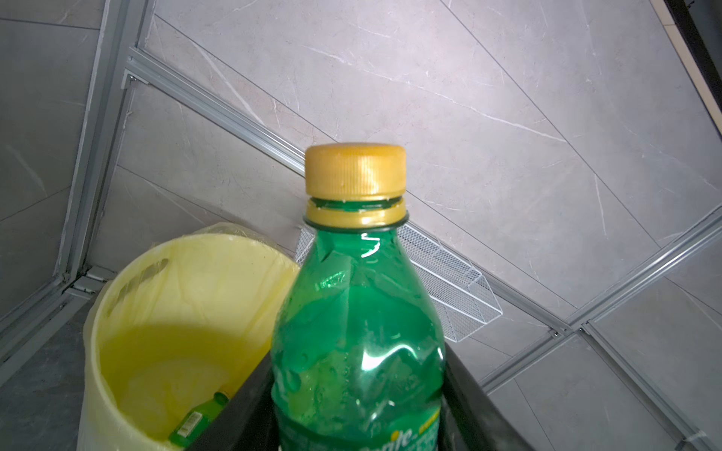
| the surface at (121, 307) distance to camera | 29 centimetres |
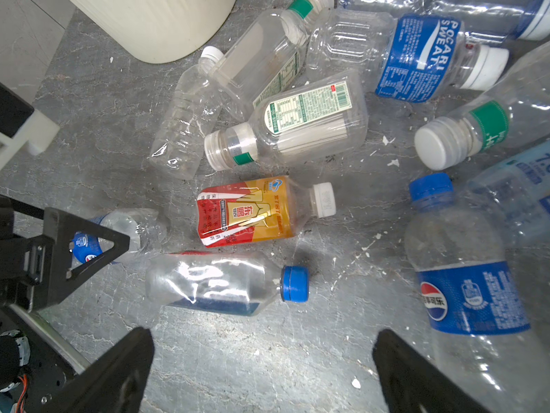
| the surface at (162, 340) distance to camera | 27 centimetres |
